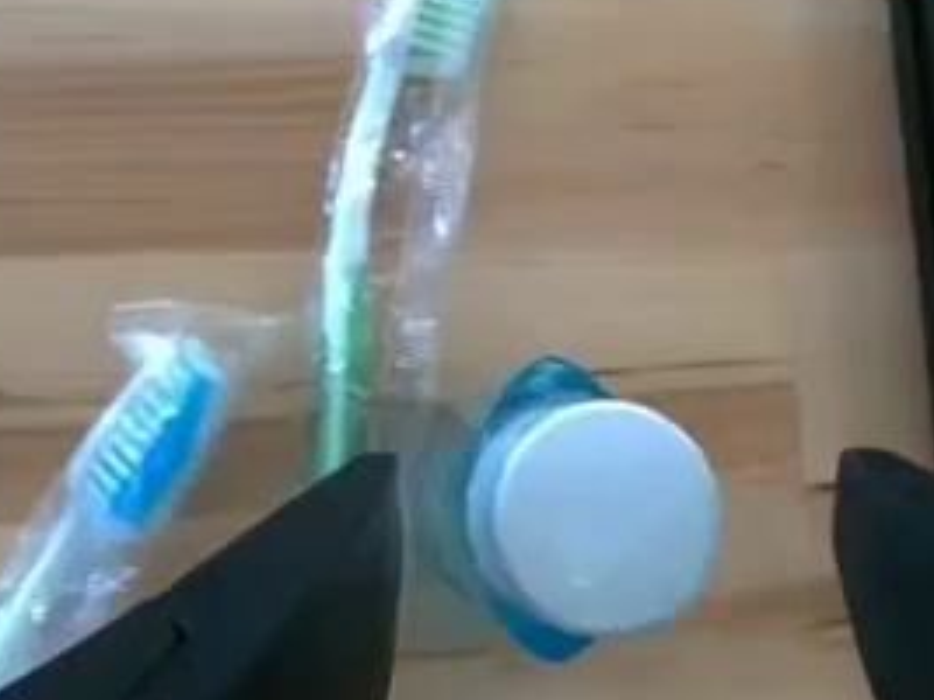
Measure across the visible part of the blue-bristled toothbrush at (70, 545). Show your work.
Physical span ≈ 1.8 cm
Edge pixels: (32, 523), (132, 582)
Span in the image = √((132 − 32)² + (582 − 523)²) = 116 px
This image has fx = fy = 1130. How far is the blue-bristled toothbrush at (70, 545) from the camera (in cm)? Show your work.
Distance = focal length × physical span / span in the image = 1130 × 1.8 / 116 = 17.5 cm
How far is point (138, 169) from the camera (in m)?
0.19
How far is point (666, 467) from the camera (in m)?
0.11
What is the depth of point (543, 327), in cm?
19.7
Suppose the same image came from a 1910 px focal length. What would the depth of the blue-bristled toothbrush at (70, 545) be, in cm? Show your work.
Distance = focal length × physical span / span in the image = 1910 × 1.8 / 116 = 29.6 cm
